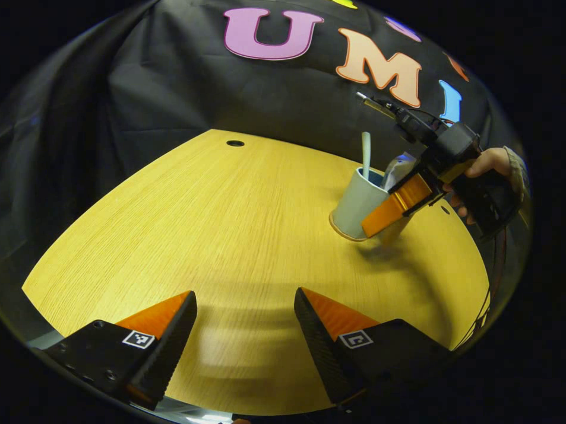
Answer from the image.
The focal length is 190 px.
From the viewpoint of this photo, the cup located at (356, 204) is 27.6 centimeters away.
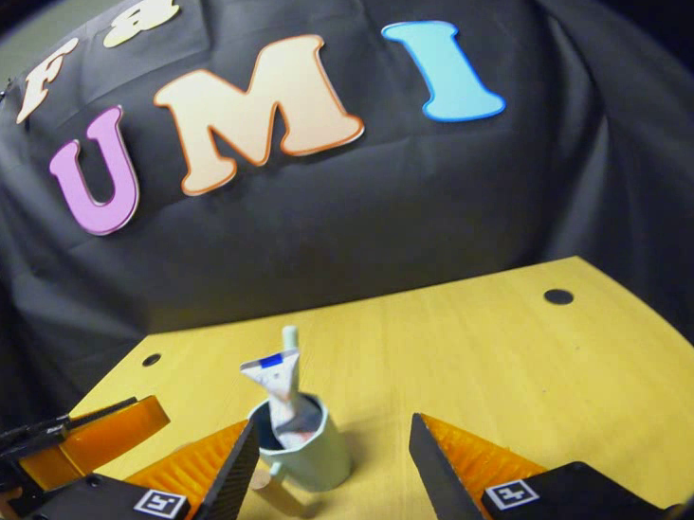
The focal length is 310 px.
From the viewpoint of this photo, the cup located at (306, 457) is 16.6 centimeters away.
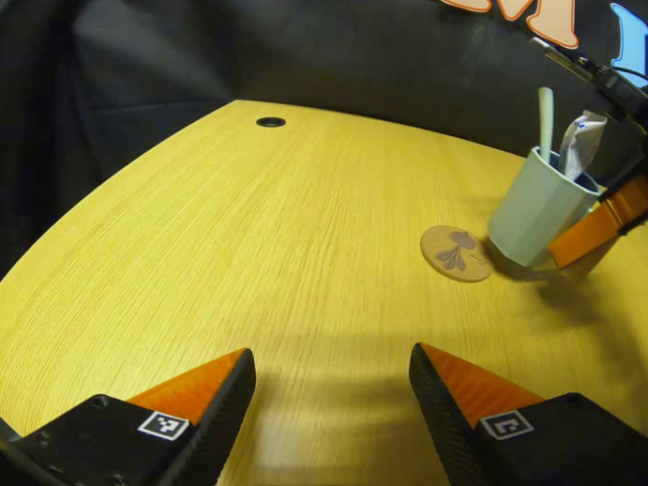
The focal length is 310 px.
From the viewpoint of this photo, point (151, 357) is 17.4 centimeters away.
